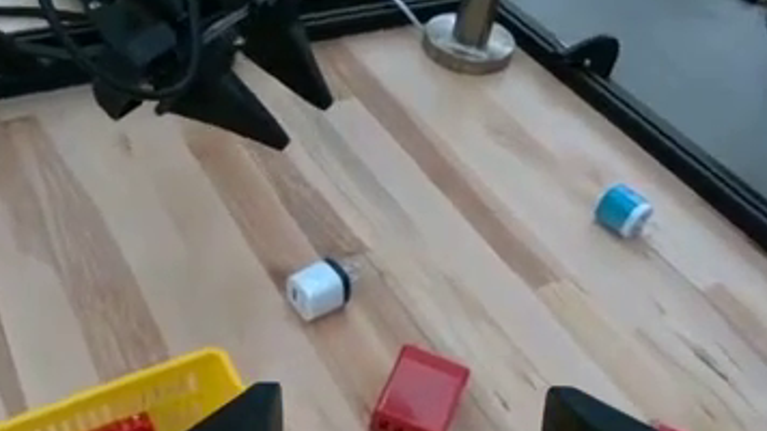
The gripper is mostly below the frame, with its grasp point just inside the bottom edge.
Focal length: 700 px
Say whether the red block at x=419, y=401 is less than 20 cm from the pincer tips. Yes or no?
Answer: No
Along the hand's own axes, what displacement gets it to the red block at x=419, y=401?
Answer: 2.9 cm right, 15.1 cm down, 27.4 cm forward
